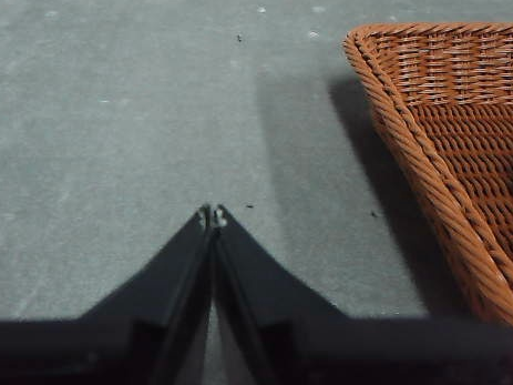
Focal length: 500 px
Looking at this photo, what's the depth of the brown wicker basket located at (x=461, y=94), in centimeters?
Answer: 38.6cm
Is the brown wicker basket leftward or rightward of the gripper?
Answer: right
